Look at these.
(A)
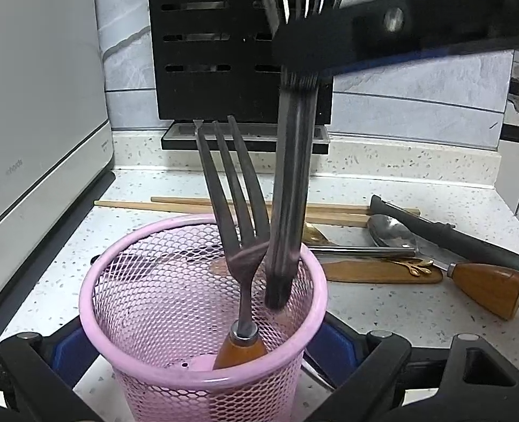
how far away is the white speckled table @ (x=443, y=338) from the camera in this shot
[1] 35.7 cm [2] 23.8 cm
2
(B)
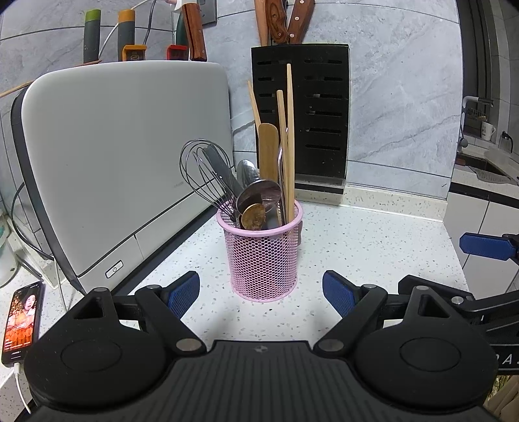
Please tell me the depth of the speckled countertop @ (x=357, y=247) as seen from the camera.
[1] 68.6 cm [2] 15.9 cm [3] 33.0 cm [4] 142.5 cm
3
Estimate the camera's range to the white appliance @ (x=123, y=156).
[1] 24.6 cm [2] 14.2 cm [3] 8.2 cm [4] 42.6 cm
1
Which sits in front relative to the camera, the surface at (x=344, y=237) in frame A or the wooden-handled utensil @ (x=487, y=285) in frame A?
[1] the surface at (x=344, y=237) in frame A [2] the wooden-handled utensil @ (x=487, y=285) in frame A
2
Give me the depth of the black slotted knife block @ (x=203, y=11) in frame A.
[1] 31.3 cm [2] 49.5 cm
1
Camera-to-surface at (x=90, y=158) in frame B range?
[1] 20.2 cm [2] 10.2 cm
1
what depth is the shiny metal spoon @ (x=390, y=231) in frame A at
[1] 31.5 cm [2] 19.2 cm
1
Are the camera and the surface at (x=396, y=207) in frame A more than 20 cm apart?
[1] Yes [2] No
1
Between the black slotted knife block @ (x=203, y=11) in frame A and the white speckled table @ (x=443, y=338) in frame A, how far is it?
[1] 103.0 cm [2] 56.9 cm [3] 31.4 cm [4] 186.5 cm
3
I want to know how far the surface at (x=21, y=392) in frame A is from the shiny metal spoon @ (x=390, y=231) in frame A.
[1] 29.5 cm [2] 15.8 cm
1
